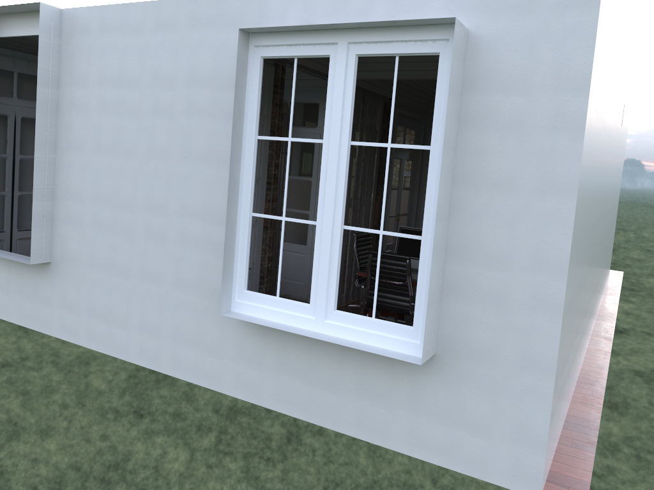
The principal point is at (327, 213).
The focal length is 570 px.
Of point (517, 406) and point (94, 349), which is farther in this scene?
point (94, 349)

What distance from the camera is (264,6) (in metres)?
4.04

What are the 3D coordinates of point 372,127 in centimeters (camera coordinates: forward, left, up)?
(752, -61, 115)

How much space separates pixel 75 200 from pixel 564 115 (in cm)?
411

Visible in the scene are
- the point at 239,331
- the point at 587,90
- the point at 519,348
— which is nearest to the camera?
the point at 587,90

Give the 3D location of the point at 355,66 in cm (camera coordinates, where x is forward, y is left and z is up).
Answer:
(359, -18, 94)

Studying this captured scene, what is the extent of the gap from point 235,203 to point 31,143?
441 cm

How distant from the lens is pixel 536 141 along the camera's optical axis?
3196 millimetres

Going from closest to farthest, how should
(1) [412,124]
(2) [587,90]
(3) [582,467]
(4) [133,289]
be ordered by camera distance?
1. (2) [587,90]
2. (3) [582,467]
3. (4) [133,289]
4. (1) [412,124]

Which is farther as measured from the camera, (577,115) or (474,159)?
(474,159)

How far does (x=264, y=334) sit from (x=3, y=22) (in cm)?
408

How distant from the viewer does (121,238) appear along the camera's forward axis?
4.83m

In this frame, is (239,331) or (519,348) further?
(239,331)

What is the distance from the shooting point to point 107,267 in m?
4.92

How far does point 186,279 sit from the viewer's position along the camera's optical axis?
449cm

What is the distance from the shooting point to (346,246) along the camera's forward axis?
35.2 ft

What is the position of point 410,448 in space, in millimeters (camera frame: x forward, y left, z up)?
(3626, -538, -1507)

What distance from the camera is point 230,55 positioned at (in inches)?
165

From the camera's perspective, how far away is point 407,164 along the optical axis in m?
8.86

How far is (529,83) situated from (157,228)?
303 centimetres

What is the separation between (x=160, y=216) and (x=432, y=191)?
7.68 ft

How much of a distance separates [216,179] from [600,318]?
6.03m

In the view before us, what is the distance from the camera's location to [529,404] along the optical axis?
10.7 feet
